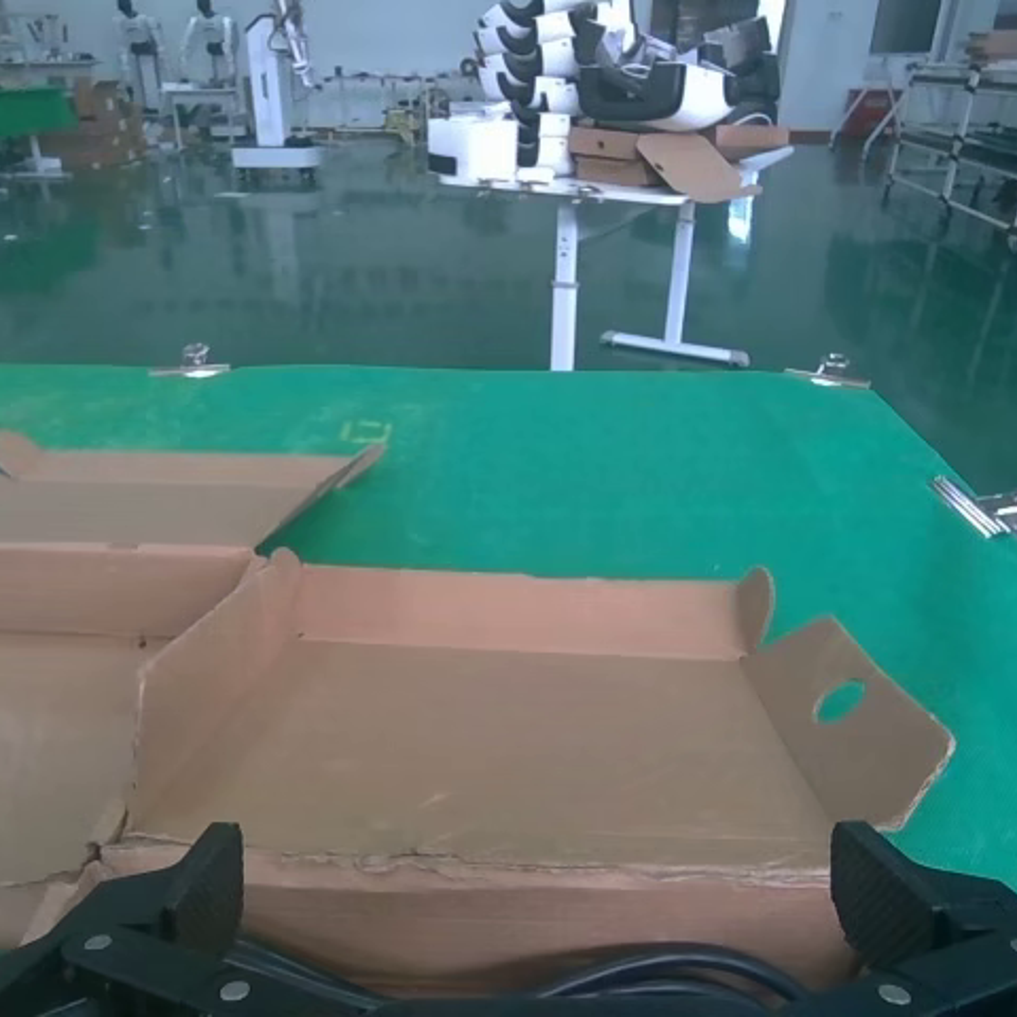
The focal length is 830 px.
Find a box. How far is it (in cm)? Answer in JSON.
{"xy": [488, 778], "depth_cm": 31.1}
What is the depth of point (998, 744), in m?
0.349
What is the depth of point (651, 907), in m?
0.247
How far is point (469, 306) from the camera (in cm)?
318.8
